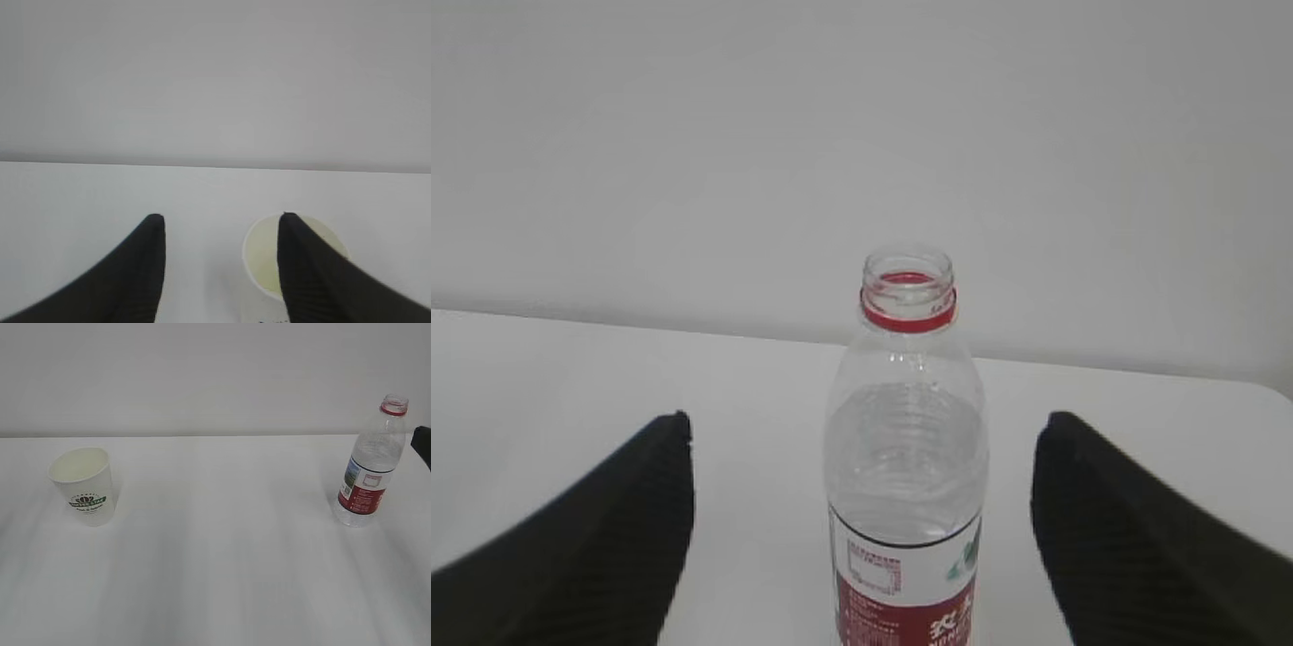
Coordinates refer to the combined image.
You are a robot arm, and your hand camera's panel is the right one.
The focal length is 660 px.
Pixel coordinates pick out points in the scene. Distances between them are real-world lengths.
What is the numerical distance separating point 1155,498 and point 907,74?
0.376 m

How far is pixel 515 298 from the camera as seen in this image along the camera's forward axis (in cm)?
58.9

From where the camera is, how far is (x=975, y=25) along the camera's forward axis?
1.308 ft

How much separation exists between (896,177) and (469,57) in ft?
1.018

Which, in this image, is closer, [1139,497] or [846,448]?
[1139,497]

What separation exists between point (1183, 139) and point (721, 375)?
1.192 feet

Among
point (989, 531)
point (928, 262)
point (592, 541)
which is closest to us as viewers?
point (592, 541)

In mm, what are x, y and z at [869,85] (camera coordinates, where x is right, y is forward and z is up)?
(3, 430, 138)

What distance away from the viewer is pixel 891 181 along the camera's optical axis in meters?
0.465

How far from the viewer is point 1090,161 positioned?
43.2 centimetres

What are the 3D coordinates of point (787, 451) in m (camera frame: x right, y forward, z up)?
(-0.052, 0.447, -0.104)

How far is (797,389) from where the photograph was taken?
50.1cm

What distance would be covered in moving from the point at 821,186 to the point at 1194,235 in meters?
0.257

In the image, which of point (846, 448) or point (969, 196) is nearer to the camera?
point (846, 448)

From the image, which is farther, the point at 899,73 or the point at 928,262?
the point at 899,73

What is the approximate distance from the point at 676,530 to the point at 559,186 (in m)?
0.475

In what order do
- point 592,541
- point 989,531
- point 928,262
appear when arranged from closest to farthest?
point 592,541 < point 928,262 < point 989,531

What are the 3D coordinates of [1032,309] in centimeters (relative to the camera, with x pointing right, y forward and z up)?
(12.7, 50.2, -0.8)

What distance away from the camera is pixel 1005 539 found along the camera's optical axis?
1.262ft

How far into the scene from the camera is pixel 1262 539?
1.250 feet

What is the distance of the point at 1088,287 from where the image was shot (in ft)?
1.587

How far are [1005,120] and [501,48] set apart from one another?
1.140 feet

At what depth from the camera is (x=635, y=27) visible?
43.4 cm
